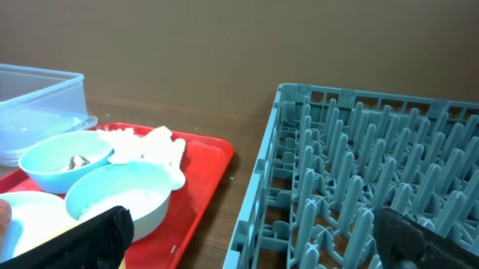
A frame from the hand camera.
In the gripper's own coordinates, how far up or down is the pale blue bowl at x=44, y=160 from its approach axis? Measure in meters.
The TCP, moving up or down in the gripper's frame to center on the pale blue bowl at x=44, y=160, needs to go 0.137 m down.
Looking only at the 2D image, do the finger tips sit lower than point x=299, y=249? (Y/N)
N.
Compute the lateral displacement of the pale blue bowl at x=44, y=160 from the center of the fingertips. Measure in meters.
The arm's lateral step to align the jaws with the pale blue bowl at x=44, y=160 is 0.313 m left.
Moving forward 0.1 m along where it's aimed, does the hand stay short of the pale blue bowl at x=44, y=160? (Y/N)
Y
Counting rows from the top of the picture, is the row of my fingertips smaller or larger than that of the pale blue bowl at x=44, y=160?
The row number is larger for the fingertips.
